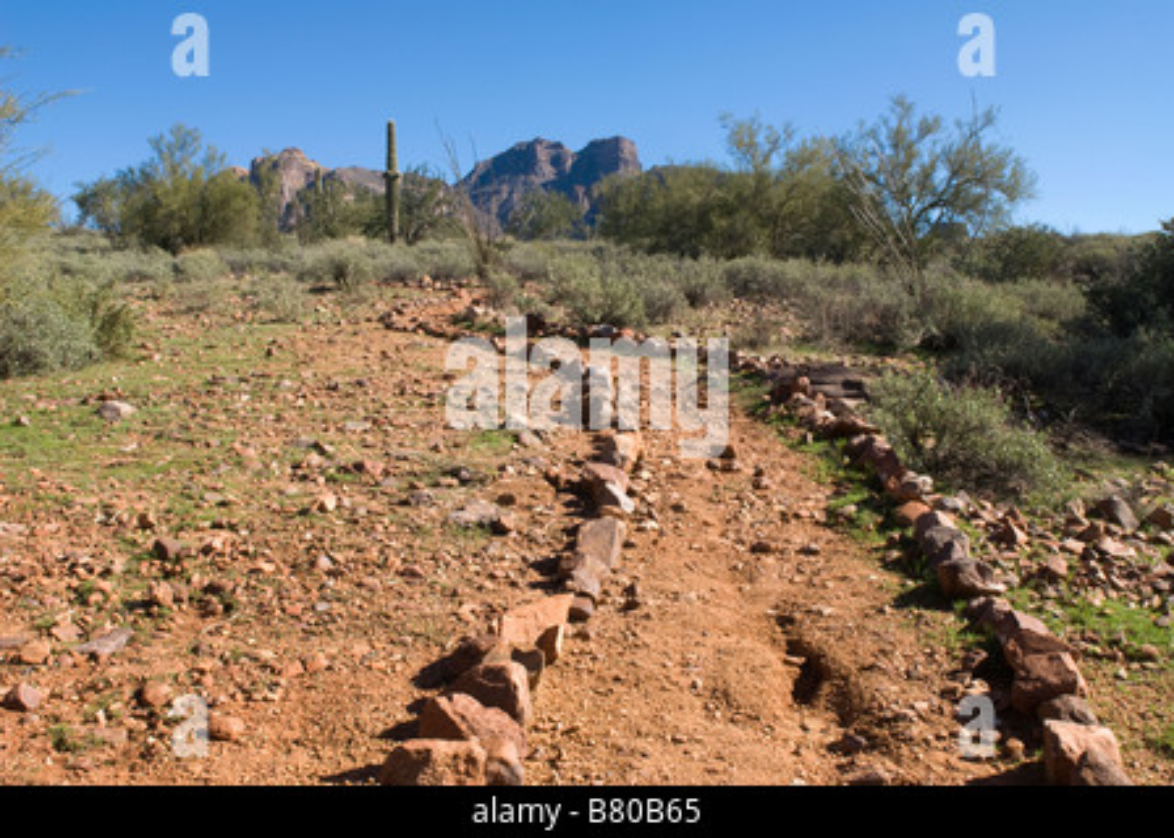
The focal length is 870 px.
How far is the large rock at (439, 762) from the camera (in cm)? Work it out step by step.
Edge pixels: (382, 762), (487, 762)
Real size ≈ 29.0 cm
Apparent size = 487 − 382 = 105 px
Distance = focal length × real size ÷ apparent size = 870 × 29.0 ÷ 105 = 240.3 cm
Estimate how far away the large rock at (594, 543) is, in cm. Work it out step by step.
Edge pixels: (622, 520), (607, 570)
Real size ≈ 25.5 cm
Apparent size = √((622 − 607)² + (570 − 520)²) = 52 px
Distance = focal length × real size ÷ apparent size = 870 × 25.5 ÷ 52 = 426.6 cm
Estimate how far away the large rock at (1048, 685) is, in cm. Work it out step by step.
Edge pixels: (1010, 686), (1086, 686)
Real size ≈ 26.0 cm
Apparent size = 1086 − 1010 = 76 px
Distance = focal length × real size ÷ apparent size = 870 × 26.0 ÷ 76 = 297.6 cm
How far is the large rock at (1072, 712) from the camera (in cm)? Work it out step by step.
Edge pixels: (1037, 712), (1099, 720)
Real size ≈ 20.3 cm
Apparent size = √((1099 − 1037)² + (720 − 712)²) = 63 px
Distance = focal length × real size ÷ apparent size = 870 × 20.3 ÷ 63 = 280.3 cm
